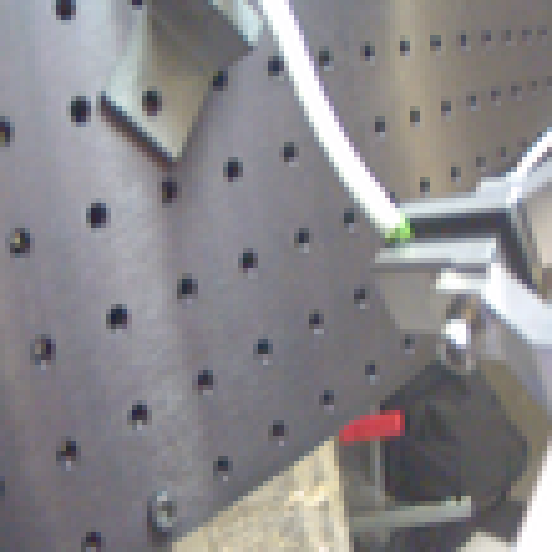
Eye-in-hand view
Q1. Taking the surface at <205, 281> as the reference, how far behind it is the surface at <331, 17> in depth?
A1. Close to 0.029 m.

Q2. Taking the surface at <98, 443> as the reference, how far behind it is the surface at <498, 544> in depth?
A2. Close to 1.080 m.

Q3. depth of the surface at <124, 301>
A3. Roughly 0.165 m.

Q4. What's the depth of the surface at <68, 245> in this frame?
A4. Close to 0.154 m.

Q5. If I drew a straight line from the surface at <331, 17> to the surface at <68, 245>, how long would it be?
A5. The distance is about 0.127 m.

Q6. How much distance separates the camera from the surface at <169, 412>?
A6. It's about 0.176 m away.

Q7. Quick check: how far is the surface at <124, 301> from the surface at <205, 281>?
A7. ~0.030 m

